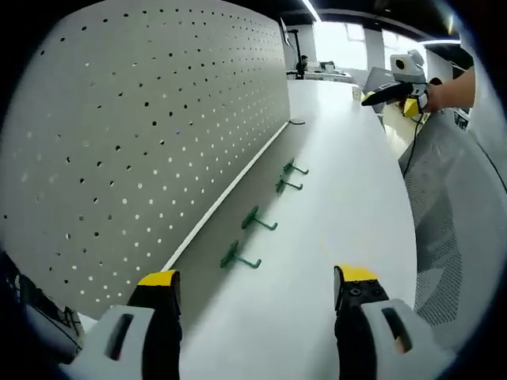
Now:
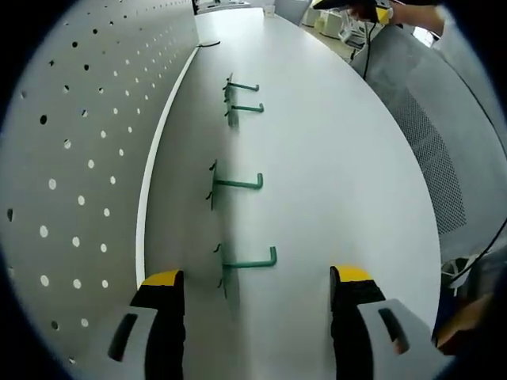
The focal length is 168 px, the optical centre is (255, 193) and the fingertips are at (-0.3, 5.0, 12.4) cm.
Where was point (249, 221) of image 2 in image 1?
[257, 245]
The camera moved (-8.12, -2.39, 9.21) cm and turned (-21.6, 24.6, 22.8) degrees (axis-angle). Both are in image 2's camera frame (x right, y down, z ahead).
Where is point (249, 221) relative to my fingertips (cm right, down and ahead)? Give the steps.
Match in image 1: (257, 245)
Lens distortion: small
Corrected for the turn = (257, 245) rotated by (21.6, -24.6, -22.8) degrees = (192, 192)
Shift in x = 192 − 249 = -57 px
Pixels from centre = 192 − 255 = -63 px
Depth = (focal length × move right − pixels from centre × move ahead) / shift = (168 × (-8.12) − (-63) × 9.21) / (-57) = (-1364.16 − (-580.23)) / (-57) = -783.93 / (-57) = 13.8 cm
Right of the camera = (x − centre x) × depth / focal length = (249 − 255) × 13.8 / 168 = -0.5 cm
Down from the camera = (y − centre y) × depth / focal length = (221 − 193) × 13.8 / 168 = 2.3 cm
From the fingertips = (right, down, depth) − fingertips = (-0.5, 2.3, 13.8) − (-0.3, 5.0, 12.4) = (-0.2, -2.7, 1.4) cm
Between the fingers? no
